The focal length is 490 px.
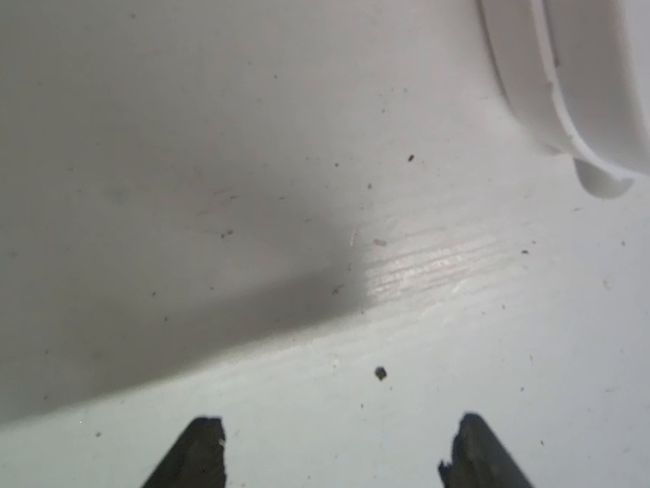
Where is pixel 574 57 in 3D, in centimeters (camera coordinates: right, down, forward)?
(4.3, -3.0, 8.0)

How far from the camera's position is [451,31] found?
0.099m

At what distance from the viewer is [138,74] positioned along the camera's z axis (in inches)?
3.56

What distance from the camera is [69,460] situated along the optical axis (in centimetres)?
11.9

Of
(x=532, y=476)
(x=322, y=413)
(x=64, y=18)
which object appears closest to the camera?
(x=64, y=18)

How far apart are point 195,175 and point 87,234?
24mm

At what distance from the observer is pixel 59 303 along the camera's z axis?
105 millimetres

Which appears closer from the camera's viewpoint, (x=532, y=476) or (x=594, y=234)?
(x=594, y=234)

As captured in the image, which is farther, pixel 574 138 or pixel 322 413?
pixel 322 413

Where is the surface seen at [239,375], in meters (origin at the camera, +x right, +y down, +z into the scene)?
(-0.020, 0.027, 0.122)

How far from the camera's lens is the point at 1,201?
0.310 feet

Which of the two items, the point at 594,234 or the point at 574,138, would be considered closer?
the point at 574,138

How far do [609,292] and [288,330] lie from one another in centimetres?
8.9

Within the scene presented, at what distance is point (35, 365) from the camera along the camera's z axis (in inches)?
4.29

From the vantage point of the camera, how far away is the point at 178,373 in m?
0.118

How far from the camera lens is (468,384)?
138 millimetres

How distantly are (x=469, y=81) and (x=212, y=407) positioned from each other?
0.091 meters

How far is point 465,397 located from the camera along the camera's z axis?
14.0cm

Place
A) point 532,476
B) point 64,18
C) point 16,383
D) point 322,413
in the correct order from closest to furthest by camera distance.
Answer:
1. point 64,18
2. point 16,383
3. point 322,413
4. point 532,476

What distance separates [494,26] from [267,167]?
0.055 meters

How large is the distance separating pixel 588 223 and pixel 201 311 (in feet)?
0.322

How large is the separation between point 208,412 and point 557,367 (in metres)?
0.094

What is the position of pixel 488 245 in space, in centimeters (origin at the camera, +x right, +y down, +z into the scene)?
(4.1, 0.0, 12.3)
